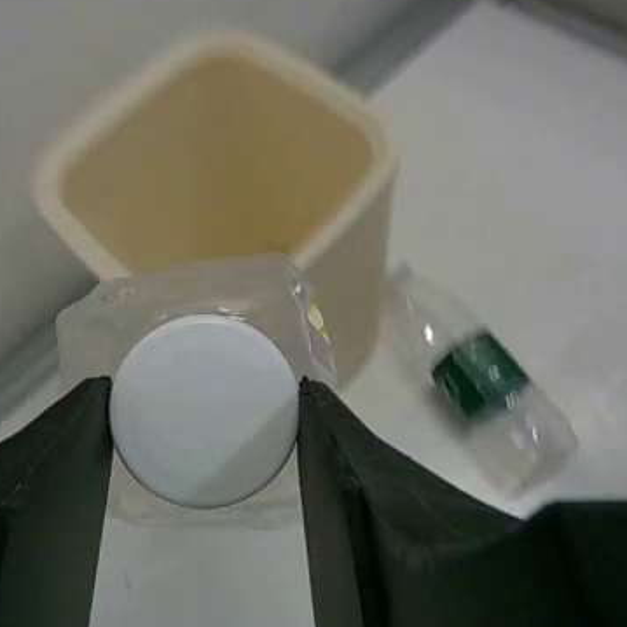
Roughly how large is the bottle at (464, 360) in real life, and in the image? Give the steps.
True size ≈ 23.6 cm
Edge pixels: (400, 268), (547, 478)
Apparent size = √((547 − 400)² + (478 − 268)²) = 256 px
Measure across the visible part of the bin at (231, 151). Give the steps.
True size ≈ 22.8 cm
Edge pixels: (84, 117), (385, 245)
Apparent size = √((385 − 84)² + (245 − 117)²) = 327 px
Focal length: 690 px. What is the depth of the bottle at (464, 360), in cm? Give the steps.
Depth = focal length × true size ÷ apparent size = 690 × 23.6 ÷ 256 = 63.6 cm
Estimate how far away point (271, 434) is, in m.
0.140
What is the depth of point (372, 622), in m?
0.068
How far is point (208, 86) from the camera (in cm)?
50.9
